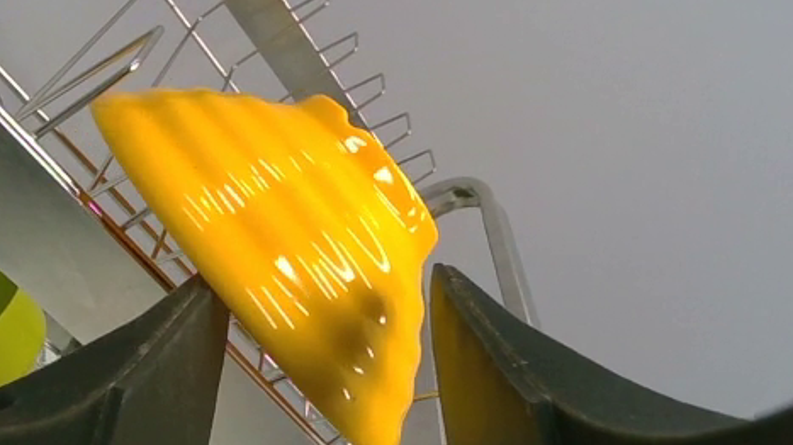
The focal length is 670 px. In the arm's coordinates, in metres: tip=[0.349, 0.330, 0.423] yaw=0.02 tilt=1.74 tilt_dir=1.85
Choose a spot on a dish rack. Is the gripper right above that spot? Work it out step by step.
Dish rack: pixel (5, 157)
Where the gripper would land: (327, 280)
Gap right in the image: about -0.061 m
Gap up in the image: about 0.002 m
Image right, in the arm's axes = (cos(yaw), sin(yaw)) = (cos(0.02), sin(0.02)) = (1.000, 0.020)
Image up, in the arm's axes = (-sin(yaw), cos(yaw)) = (-0.020, 1.000)
Move = gap right * image right + gap up * image up = -0.061 * (1.000, 0.020) + 0.002 * (-0.020, 1.000) = (-0.061, 0.001) m
Target = tip + move = (0.349, 0.330) + (-0.061, 0.001) = (0.288, 0.331) m
Length of the move = sqrt((-0.061)^2 + 0.001^2) = 0.061 m
Lined up (within 0.02 m)? 0.061 >= 0.02, so no
